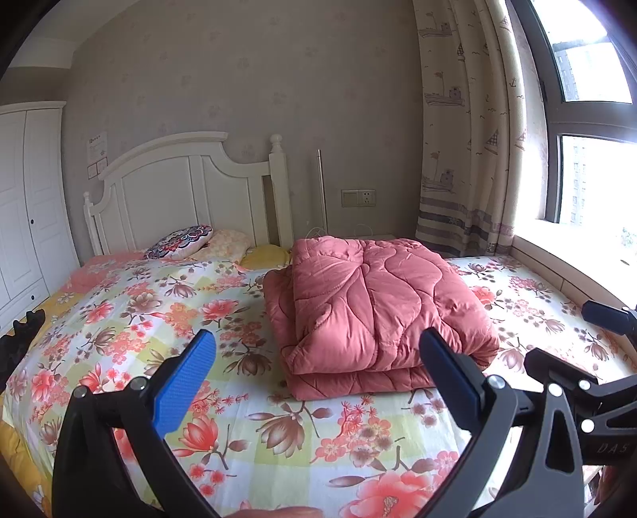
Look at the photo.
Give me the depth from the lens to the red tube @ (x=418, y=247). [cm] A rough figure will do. This photo doesn't show any red tube.
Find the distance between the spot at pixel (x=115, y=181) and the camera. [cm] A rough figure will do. 119 cm.
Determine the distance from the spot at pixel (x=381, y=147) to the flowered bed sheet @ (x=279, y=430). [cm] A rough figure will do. 132 cm.
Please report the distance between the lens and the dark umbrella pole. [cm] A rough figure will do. I don't see a dark umbrella pole.
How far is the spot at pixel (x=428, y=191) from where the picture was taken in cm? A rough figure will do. 102 cm.
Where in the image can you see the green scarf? There isn't a green scarf in this view.
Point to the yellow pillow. (x=265, y=255)
